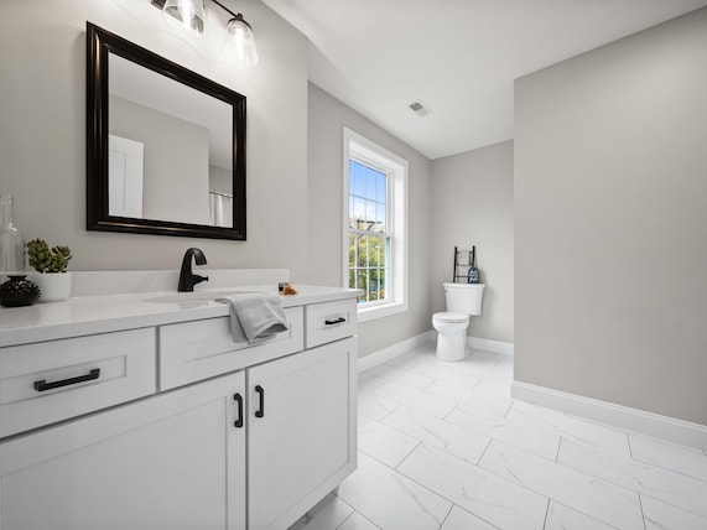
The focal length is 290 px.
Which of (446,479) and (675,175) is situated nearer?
(446,479)

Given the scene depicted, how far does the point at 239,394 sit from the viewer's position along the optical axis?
0.91 metres

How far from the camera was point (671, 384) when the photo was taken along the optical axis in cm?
182

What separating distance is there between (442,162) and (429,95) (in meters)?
1.52

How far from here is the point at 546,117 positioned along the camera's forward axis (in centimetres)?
223

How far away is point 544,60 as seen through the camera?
2137 mm

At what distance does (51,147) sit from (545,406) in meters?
3.15

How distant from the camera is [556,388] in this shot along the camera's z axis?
2188mm

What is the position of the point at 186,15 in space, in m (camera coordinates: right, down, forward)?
(-0.74, -1.10, 1.26)

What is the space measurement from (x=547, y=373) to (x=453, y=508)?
1.41 metres

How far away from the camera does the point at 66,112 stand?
101 centimetres

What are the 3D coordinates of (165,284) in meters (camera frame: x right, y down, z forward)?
(-0.82, 0.08, 1.22)

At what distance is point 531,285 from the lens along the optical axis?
2290mm

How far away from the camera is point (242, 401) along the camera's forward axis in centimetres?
91

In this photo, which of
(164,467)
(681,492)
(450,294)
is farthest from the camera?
(450,294)

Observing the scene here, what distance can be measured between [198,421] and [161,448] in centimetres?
10

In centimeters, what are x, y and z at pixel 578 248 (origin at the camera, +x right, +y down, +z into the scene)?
(159, -12, 210)

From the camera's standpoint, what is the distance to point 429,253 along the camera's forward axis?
404 centimetres

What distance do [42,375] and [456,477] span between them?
1679mm

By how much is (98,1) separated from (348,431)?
2011 millimetres

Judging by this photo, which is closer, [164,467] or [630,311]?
[164,467]

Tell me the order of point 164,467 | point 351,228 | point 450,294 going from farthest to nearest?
point 450,294 > point 351,228 > point 164,467

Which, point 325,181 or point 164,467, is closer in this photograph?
point 164,467
